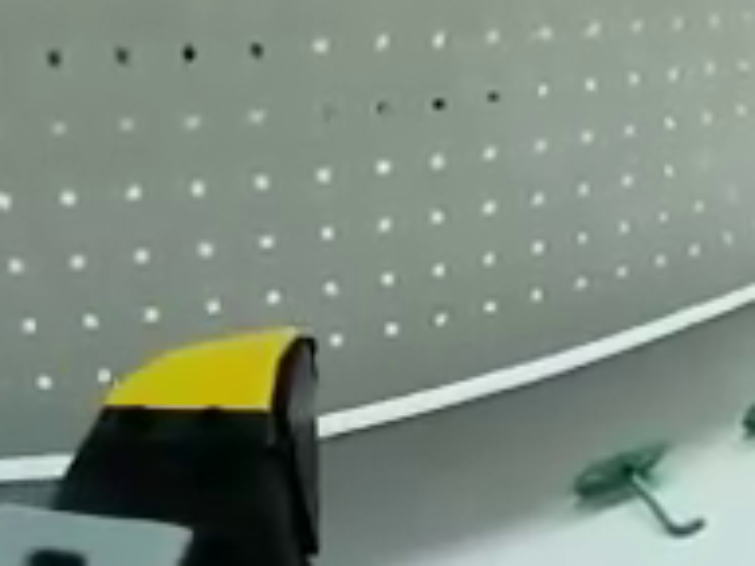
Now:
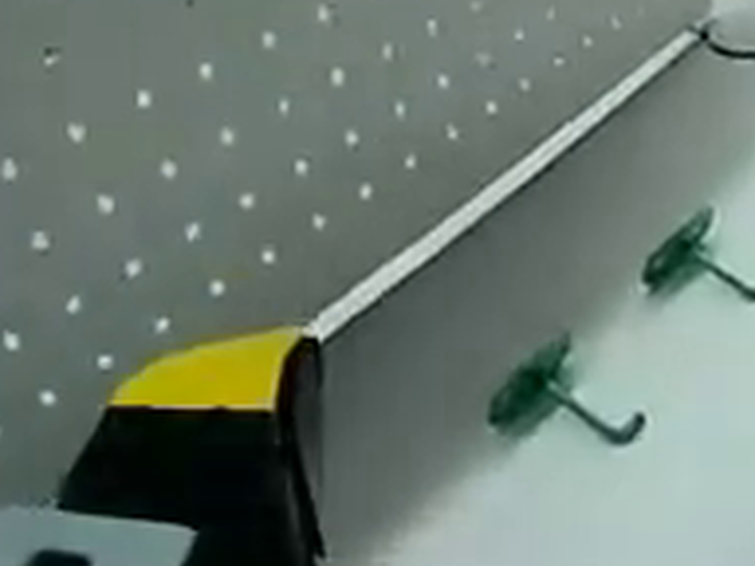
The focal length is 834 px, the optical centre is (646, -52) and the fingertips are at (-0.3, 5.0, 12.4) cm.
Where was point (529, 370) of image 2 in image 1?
[621, 461]
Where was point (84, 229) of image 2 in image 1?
[243, 254]
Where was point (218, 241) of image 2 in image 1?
[350, 303]
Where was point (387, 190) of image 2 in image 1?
[510, 311]
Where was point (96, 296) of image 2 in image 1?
[234, 307]
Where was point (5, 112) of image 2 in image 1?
[208, 146]
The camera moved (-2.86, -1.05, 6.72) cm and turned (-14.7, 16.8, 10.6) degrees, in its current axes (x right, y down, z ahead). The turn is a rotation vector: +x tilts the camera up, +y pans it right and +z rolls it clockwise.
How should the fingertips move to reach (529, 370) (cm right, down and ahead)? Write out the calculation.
Match in image 1: (621, 461)
Lens distortion: too large to triangulate
Depth ~ 25.9 cm
Right of the camera ~ -4.0 cm
Down from the camera ~ 14.5 cm
From the fingertips = (right, down, depth) - fingertips = (-4.0, 14.5, 25.9) - (-0.3, 5.0, 12.4) = (-3.7, 9.5, 13.5) cm
If I closed now, would that point be between the fingertips? no
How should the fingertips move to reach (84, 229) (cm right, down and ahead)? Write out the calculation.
Match in image 1: (243, 254)
Lens distortion: too large to triangulate
Depth ~ 20.3 cm
Right of the camera ~ -17.3 cm
Down from the camera ~ 8.7 cm
From the fingertips = (right, down, depth) - fingertips = (-17.3, 8.7, 20.3) - (-0.3, 5.0, 12.4) = (-17.0, 3.7, 7.9) cm
If I closed now, would that point be between the fingertips? no
